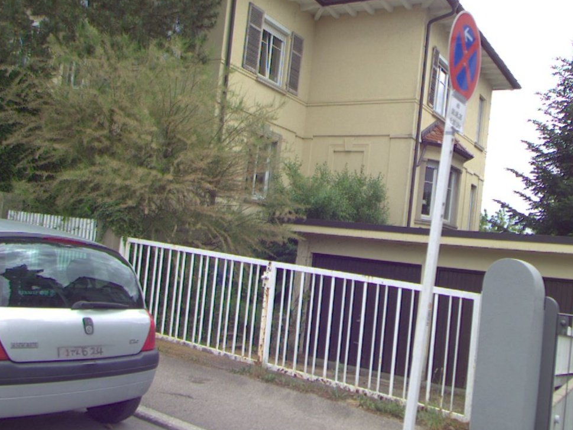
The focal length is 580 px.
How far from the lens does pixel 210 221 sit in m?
9.11

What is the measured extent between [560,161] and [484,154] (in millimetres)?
5209

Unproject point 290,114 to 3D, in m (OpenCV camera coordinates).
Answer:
(0.15, -2.99, 18.30)

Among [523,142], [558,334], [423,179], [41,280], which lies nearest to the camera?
[41,280]

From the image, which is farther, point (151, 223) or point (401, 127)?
point (401, 127)

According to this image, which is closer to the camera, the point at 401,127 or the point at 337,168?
the point at 401,127

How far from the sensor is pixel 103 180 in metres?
8.38

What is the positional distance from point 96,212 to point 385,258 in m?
5.46

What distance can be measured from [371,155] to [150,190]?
10413 mm

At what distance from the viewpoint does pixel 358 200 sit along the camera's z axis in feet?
52.4

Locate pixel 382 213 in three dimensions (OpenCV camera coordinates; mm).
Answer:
(2848, -38, 16932)

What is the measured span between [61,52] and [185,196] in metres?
2.70

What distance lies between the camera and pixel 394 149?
1708 centimetres

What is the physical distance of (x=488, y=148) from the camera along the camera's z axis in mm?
22987

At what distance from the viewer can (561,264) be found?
31.8ft

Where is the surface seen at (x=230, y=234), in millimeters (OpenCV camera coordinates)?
(-855, 298, 9305)

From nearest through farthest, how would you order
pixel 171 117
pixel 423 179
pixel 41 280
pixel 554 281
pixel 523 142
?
pixel 41 280 → pixel 171 117 → pixel 554 281 → pixel 423 179 → pixel 523 142

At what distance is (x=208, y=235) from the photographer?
941 cm

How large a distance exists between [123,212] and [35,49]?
3.08 metres

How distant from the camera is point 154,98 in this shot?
900 cm

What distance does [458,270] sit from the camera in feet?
35.3

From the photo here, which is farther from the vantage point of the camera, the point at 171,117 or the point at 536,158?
the point at 536,158

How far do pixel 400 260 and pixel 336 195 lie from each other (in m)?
2.75
